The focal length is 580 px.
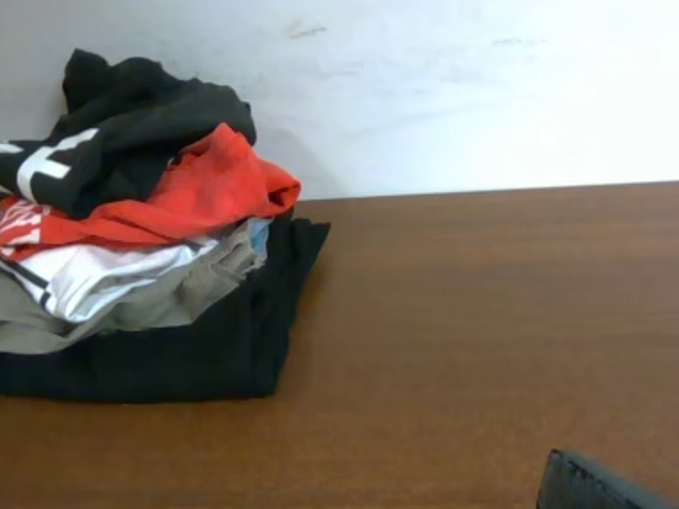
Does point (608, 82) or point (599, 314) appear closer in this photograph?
point (599, 314)

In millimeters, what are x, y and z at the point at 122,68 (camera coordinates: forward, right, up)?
(486, -189, 161)

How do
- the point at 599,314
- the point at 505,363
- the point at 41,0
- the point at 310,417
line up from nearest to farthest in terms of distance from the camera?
the point at 310,417, the point at 505,363, the point at 599,314, the point at 41,0

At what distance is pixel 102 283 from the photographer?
14.51 inches

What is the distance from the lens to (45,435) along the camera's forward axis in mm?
332

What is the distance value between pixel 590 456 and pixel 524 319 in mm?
124

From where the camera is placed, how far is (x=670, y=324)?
1.349 ft

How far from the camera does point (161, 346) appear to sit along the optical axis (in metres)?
0.358

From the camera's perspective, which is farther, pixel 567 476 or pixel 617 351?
pixel 617 351

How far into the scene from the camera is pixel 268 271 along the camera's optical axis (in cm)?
41.4

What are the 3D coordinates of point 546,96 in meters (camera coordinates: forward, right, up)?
(0.583, 0.192, 0.149)

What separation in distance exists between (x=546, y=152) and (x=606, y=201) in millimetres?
75

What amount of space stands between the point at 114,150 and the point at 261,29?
9.06 inches

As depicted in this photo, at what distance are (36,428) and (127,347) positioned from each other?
74 millimetres

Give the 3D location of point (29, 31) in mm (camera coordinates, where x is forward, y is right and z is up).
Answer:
(549, -310, 224)

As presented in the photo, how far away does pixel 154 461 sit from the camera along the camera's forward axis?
1.025 ft

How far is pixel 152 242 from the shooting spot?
15.56 inches

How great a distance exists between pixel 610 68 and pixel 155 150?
16.60 inches

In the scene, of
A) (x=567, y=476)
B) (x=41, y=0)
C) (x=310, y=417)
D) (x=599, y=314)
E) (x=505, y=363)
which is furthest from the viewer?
(x=41, y=0)

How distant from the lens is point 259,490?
0.295 metres

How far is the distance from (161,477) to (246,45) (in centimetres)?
41.3

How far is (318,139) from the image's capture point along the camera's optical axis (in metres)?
0.603
